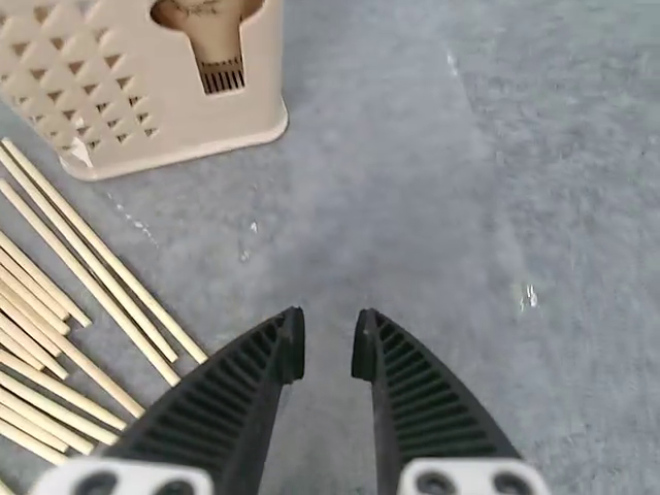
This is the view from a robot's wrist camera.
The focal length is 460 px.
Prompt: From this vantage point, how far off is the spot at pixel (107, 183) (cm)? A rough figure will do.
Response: ~29 centimeters

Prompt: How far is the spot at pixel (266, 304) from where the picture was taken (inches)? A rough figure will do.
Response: ~11 inches

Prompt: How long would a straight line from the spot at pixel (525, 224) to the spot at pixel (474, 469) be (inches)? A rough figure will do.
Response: ~10 inches

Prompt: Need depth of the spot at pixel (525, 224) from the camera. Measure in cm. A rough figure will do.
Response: ~31 centimeters

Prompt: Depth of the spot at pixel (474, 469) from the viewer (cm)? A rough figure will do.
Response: ~8 centimeters

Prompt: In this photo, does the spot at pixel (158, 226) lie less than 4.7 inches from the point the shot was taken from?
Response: no

